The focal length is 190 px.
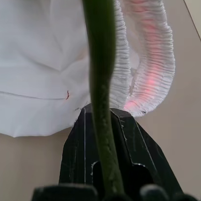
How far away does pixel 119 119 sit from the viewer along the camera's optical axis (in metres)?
0.074

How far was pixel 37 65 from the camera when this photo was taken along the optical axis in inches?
6.46

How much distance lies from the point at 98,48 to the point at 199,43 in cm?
25.5

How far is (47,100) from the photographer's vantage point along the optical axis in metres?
0.159

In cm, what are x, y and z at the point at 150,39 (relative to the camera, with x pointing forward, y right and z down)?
(13.3, 3.4, -4.2)

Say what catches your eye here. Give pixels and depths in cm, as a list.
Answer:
- waistband (151, 66): 14.2 cm

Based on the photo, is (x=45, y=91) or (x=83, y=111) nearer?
(x=83, y=111)

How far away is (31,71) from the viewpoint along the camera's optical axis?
0.162m

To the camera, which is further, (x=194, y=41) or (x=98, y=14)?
(x=194, y=41)

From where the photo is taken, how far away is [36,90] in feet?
0.524

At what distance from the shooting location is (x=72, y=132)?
72 mm

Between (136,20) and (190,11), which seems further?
(190,11)

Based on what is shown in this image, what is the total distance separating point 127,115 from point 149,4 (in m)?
0.076

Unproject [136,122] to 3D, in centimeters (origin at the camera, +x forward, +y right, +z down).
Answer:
(7.3, 1.3, 0.8)

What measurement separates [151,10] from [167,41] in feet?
0.082

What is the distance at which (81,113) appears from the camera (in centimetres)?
8.2

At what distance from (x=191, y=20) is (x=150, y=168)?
0.298 m

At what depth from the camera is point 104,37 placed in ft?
0.311
